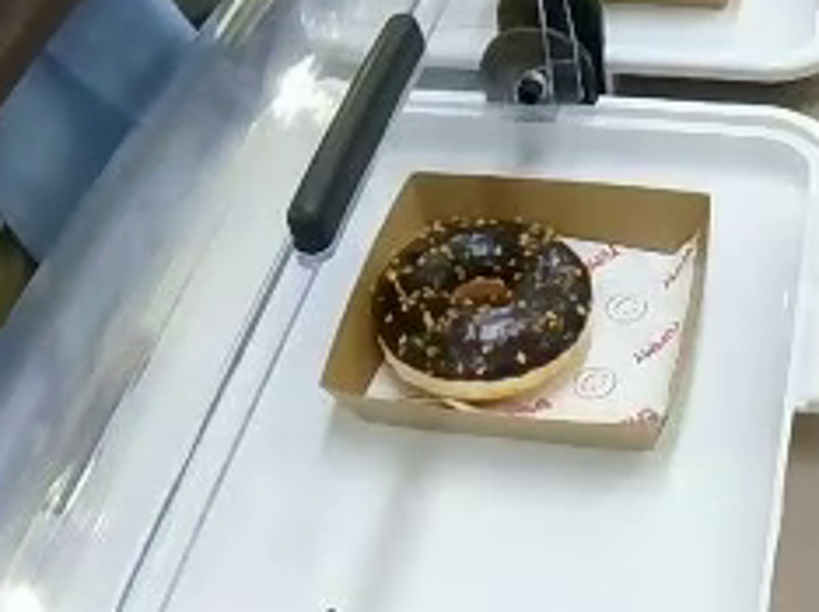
<question>Can you tell how far the chocolate donut seen at <484, 295> is from the camera, in inches?</question>
<answer>~21.4 inches</answer>
<question>Before I do anything, I need to know how wide the chocolate donut seen at <484, 295> is. (Unit: inches)</question>
<answer>~3.8 inches</answer>
<question>The tray seen at <782, 33> or the carton seen at <649, 218>, which one's closer?</question>
<answer>The carton</answer>
